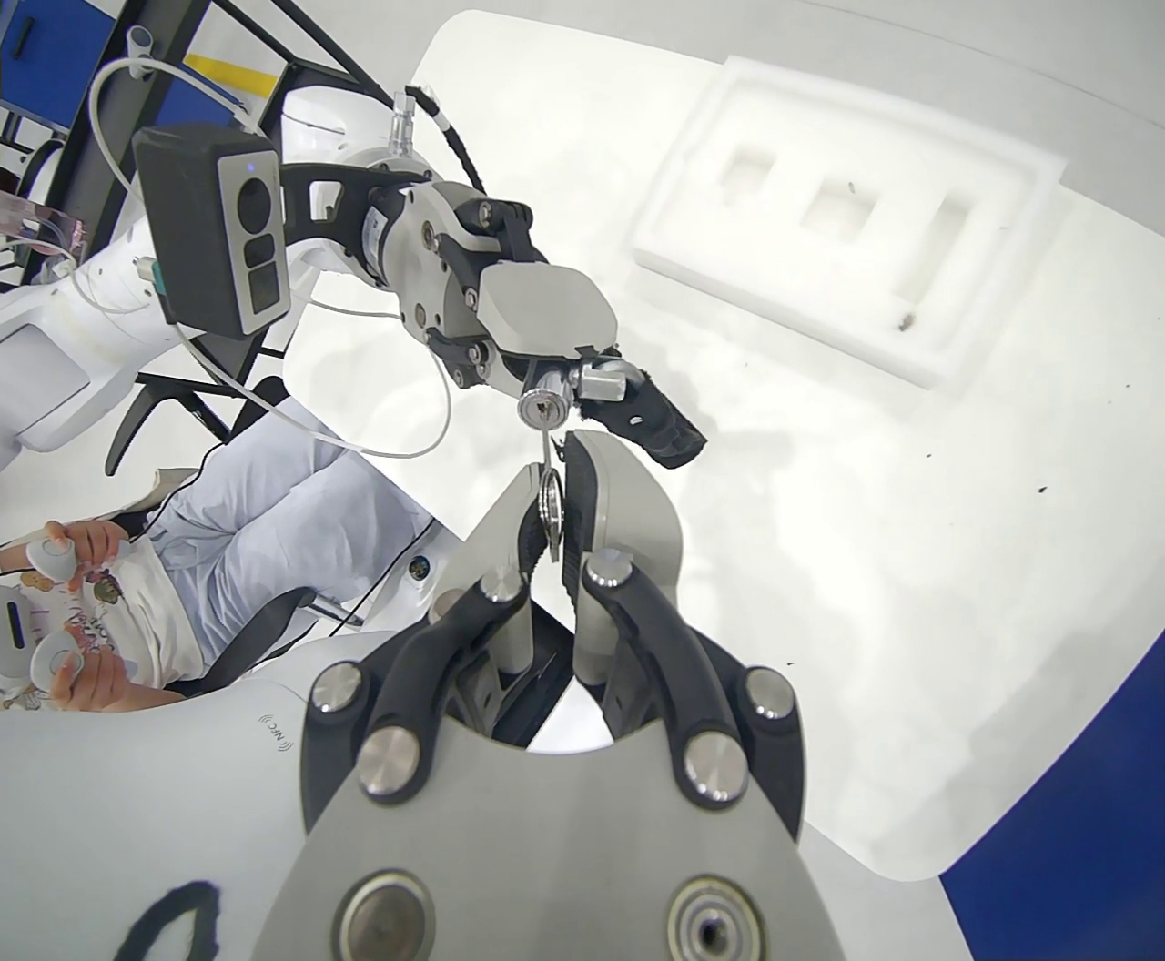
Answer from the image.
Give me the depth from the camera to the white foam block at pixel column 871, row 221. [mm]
Roughly 364 millimeters.
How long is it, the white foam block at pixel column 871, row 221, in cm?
Roughly 32.0 centimeters.
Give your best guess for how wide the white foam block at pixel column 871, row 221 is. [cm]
Roughly 21.7 centimeters.
